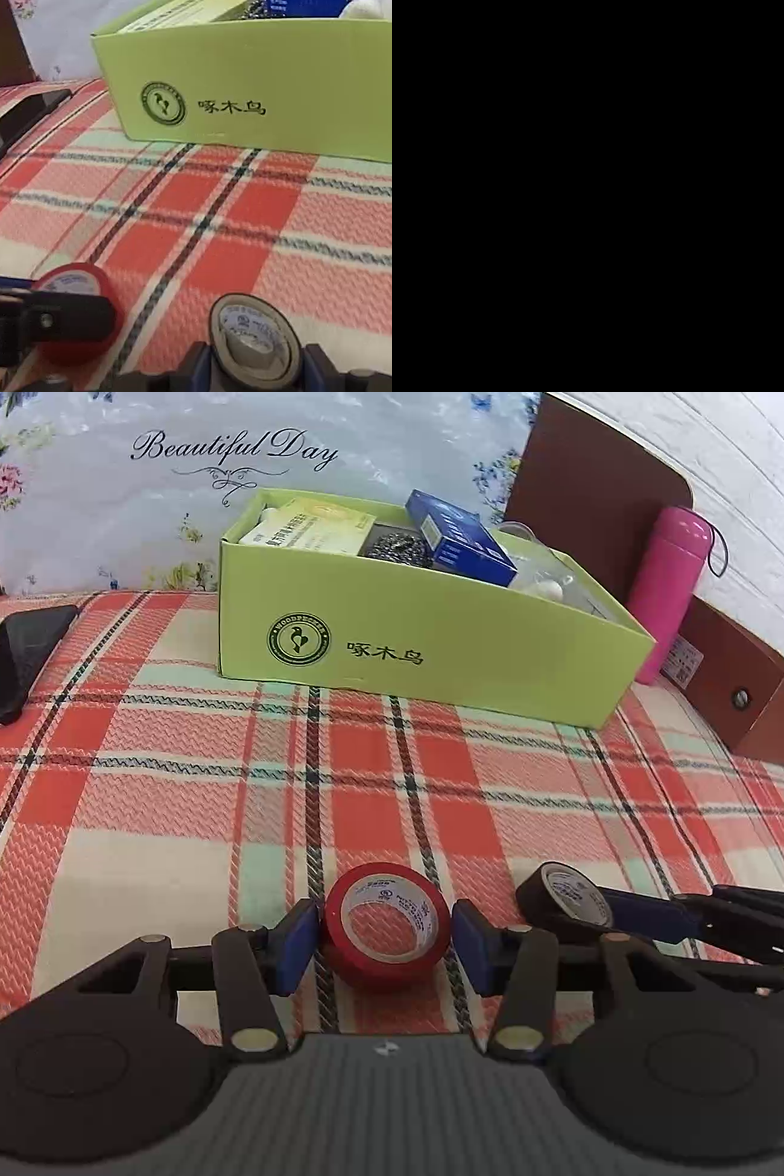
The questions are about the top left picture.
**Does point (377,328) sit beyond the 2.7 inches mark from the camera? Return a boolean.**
true

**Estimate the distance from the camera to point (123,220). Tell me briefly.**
Approximately 10.3 inches.

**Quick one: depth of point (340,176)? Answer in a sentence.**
I'd say 9.8 inches.

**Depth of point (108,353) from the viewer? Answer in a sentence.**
It's about 7.3 inches away.

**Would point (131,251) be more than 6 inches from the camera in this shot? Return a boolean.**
true

